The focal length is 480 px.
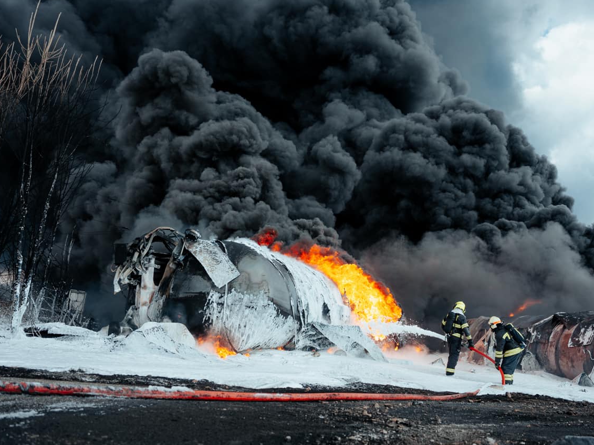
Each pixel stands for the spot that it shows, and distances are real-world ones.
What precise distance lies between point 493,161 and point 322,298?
2333 centimetres

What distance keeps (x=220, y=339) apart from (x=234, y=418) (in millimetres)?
5799

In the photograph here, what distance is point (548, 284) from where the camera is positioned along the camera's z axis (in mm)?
24385

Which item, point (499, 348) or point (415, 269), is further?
point (415, 269)

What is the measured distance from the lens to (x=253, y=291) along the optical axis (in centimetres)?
961

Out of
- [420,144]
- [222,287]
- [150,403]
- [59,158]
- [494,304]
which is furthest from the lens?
[420,144]

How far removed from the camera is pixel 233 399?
4.35 meters

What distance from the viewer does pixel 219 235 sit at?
19614 mm

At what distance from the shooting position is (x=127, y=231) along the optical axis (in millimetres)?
24482

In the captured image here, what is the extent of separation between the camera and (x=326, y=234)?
21970mm

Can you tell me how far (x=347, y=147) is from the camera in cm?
3291

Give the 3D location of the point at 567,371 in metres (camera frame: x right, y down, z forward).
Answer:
(6.97, 3.86, 11.82)

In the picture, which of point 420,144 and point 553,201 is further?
point 553,201

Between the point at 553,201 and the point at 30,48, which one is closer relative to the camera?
the point at 30,48

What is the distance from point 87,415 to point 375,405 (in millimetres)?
2814

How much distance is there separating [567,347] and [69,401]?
12068 millimetres

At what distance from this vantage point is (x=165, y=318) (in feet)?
30.3

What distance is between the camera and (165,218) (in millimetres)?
22085

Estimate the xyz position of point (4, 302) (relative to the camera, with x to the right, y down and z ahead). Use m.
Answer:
(-9.73, 2.68, 17.34)

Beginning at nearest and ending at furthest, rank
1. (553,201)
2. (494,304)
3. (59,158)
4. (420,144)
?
(59,158), (494,304), (420,144), (553,201)

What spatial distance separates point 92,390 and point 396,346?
1467cm

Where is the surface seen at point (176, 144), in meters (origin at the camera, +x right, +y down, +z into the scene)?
(-5.83, -3.83, 24.53)

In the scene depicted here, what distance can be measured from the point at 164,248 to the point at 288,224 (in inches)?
416
